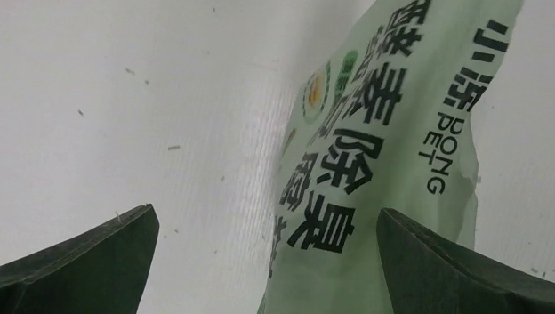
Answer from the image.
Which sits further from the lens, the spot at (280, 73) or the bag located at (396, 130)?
spot at (280, 73)
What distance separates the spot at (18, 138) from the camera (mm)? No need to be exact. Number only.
361
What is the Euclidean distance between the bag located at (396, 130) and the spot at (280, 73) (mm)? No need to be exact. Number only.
200
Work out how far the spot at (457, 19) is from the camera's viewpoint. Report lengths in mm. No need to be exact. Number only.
137
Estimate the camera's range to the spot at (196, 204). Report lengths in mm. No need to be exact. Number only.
342
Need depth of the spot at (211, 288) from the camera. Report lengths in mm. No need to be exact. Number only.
345
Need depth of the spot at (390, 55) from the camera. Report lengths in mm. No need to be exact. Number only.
142
